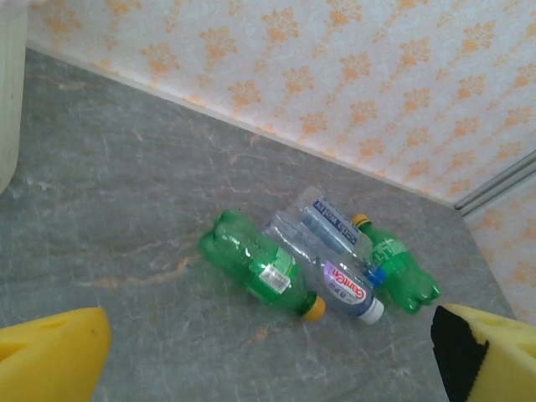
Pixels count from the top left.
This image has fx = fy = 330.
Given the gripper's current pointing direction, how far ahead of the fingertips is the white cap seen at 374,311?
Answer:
Close to 23.3 cm.
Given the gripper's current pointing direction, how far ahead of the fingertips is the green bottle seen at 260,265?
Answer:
Close to 20.9 cm.
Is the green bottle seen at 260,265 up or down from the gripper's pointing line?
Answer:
You'd move down.
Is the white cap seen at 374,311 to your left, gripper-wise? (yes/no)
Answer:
No.
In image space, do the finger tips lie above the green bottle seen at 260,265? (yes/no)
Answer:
No.
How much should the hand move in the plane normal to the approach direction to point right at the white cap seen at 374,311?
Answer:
Move 13.0 cm right and 22.2 cm down.
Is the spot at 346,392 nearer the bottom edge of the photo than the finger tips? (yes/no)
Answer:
Yes.
